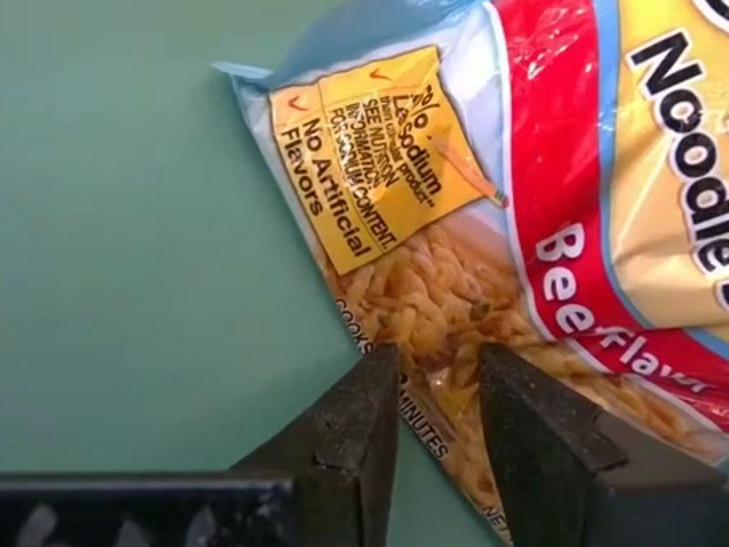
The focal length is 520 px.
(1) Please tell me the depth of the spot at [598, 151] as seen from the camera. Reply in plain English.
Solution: Looks like 78 mm.
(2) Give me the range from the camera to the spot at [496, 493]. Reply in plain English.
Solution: Roughly 103 mm.
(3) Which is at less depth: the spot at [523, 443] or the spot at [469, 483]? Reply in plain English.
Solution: Should be the spot at [523, 443].
